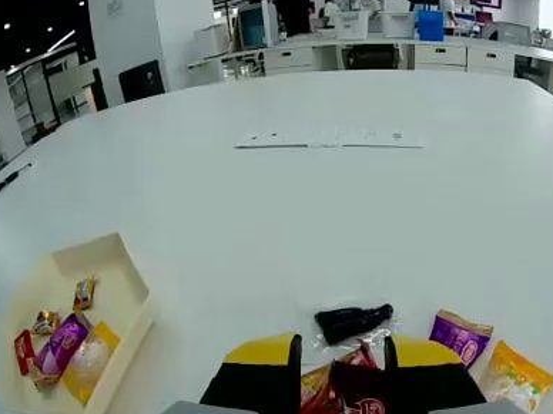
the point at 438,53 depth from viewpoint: 173.8 centimetres
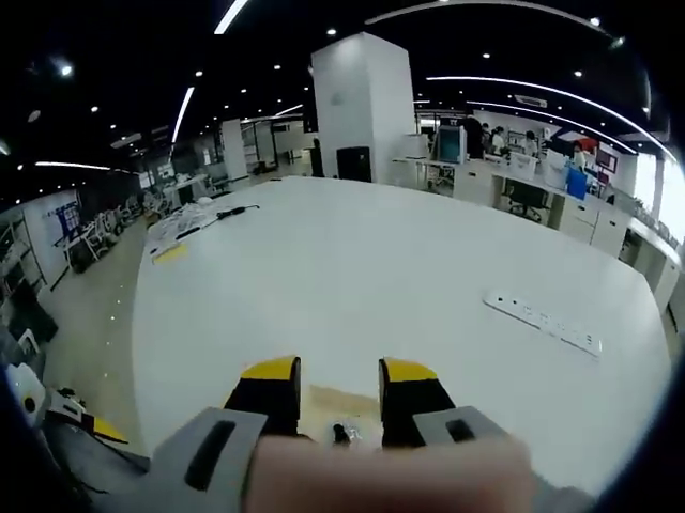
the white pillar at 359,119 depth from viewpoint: 245.6 centimetres
